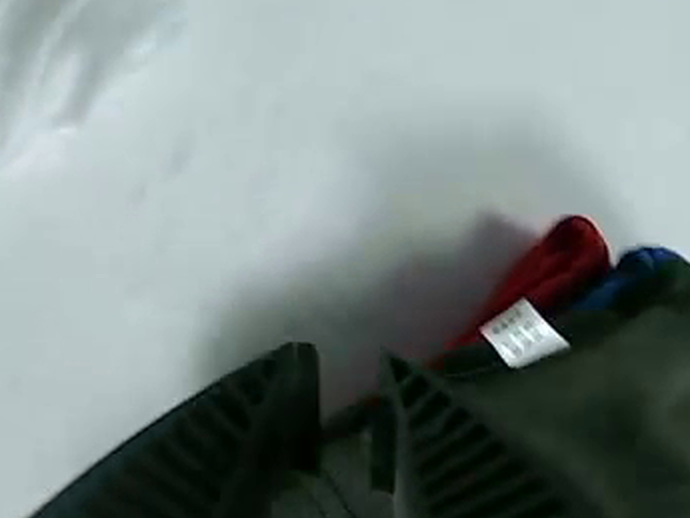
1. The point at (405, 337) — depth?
282 mm
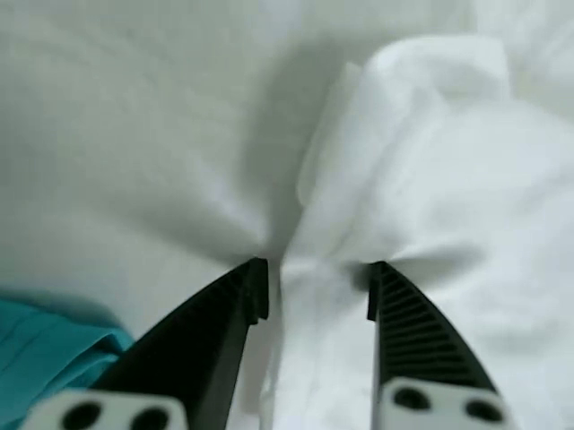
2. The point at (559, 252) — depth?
130 mm
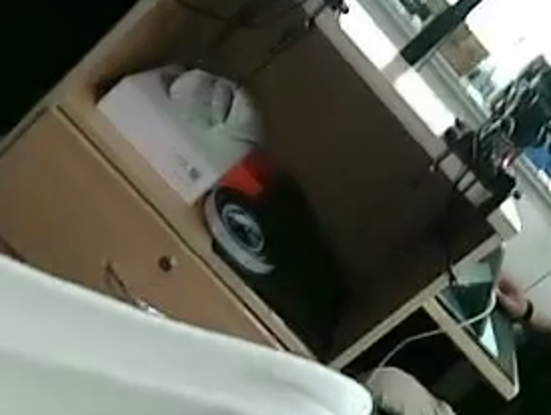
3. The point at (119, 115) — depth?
1531 mm
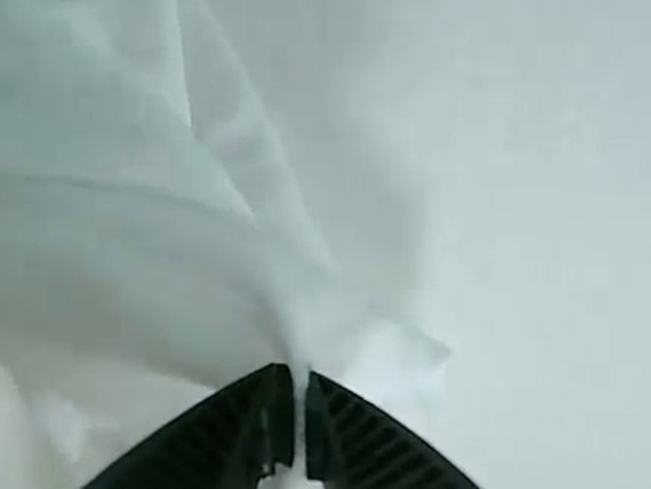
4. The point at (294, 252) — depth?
169 mm
